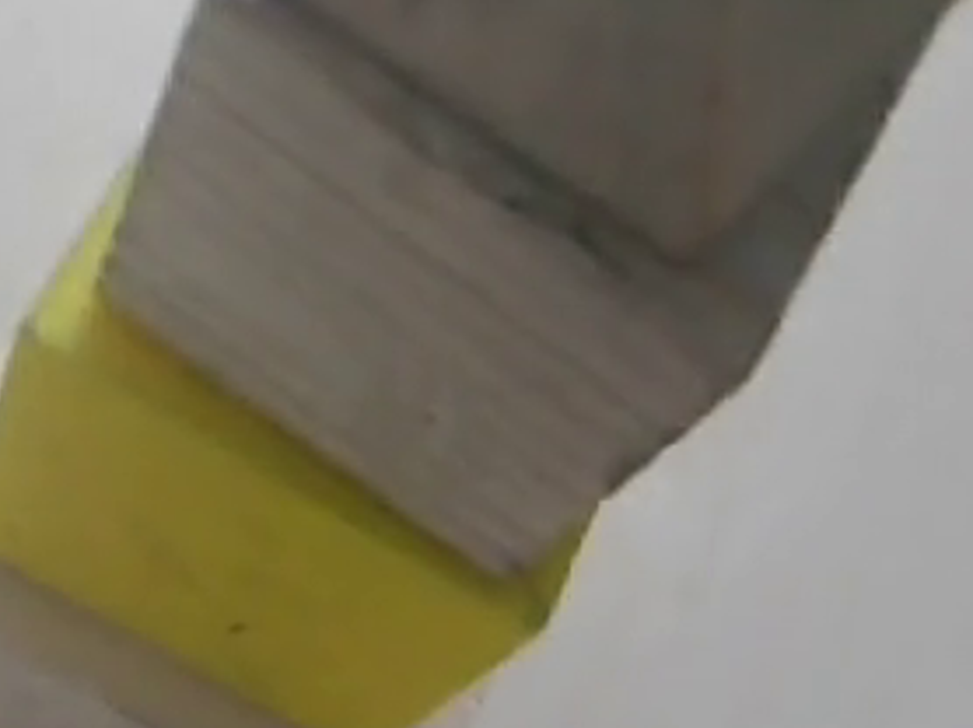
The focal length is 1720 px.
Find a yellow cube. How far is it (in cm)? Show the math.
Pixel: (138, 491)
Endpoints: (14, 349), (465, 686)
Size in the image = √((465 - 14)² + (686 - 349)²) = 563 px
Actual size ≈ 6.0 cm
Depth = focal length × actual size / size in the image = 1720 × 6.0 / 563 = 18.3 cm
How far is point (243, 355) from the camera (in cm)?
15.6
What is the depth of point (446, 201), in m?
0.127
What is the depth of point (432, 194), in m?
0.127
